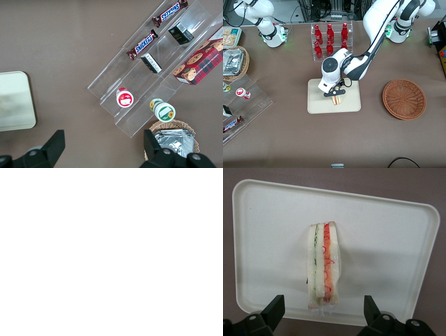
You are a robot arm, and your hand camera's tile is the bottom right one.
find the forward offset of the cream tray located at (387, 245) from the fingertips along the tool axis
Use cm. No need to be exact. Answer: 11 cm.
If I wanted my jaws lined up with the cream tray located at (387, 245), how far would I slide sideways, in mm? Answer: 114 mm to the right.
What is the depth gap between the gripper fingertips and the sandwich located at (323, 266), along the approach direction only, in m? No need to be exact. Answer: 0.04 m.
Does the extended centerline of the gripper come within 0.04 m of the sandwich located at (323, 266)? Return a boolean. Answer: True
